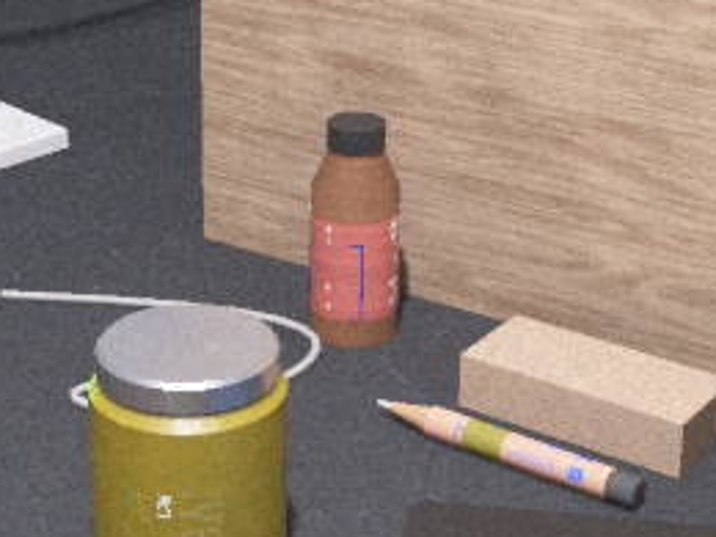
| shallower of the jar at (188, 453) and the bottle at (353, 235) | The jar. |
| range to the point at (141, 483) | 32.3 inches. |
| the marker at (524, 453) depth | 37.0 inches. |
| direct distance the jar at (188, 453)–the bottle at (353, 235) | 9.7 inches. |
